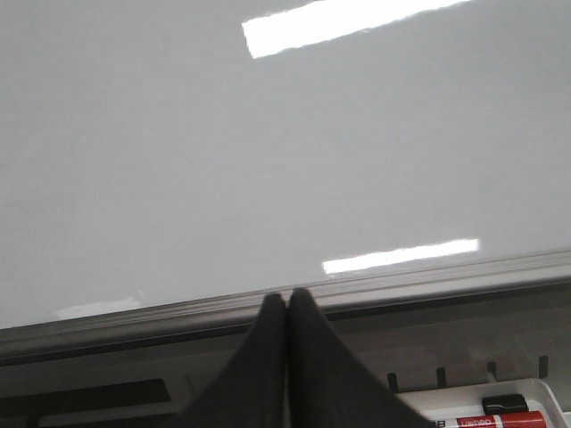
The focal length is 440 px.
Should the arm shift up or down, in the image from its camera, to be aimed at the tray seen at (536, 393)?
=> down
On which side, left or right, of the fingers is the tray seen at (536, 393)?
=> right
Given the gripper's current pointing direction, how far ahead of the fingertips is the tray seen at (536, 393)?
=> 0.185 m
